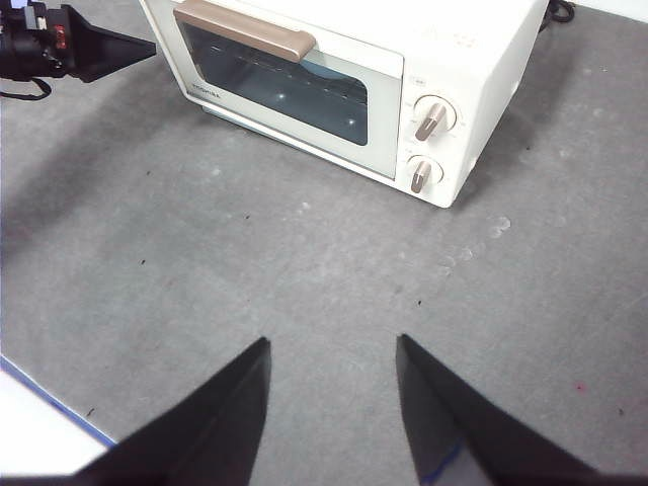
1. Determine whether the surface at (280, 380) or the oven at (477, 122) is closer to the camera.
The oven at (477, 122), by the look of it.
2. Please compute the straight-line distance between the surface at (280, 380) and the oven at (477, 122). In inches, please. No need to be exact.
Somewhere around 11 inches.
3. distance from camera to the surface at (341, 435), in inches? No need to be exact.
It's roughly 16 inches from the lens.
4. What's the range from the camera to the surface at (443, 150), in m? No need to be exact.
Around 0.41 metres.
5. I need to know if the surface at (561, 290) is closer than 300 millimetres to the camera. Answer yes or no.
No.
